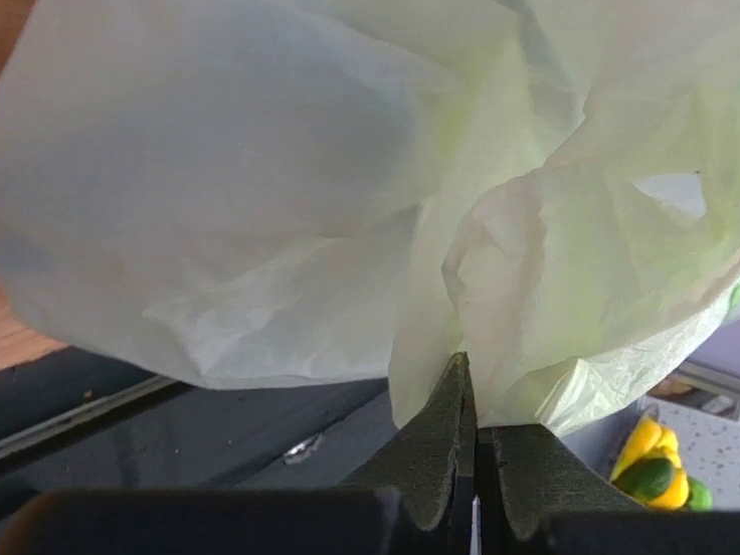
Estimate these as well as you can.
* **camera proximity the surface at column 449, row 448 vs the surface at column 1, row 501:** the surface at column 449, row 448
* **the surface at column 262, row 431–the surface at column 41, row 539 distance:** 31.9 centimetres
* **the surface at column 45, row 482 vs the surface at column 568, row 454 nearer camera:** the surface at column 568, row 454
* **camera-to-surface at column 506, row 403 distance:** 10.6 centimetres
* **farther object (the surface at column 262, row 431 | the surface at column 41, row 539):** the surface at column 262, row 431
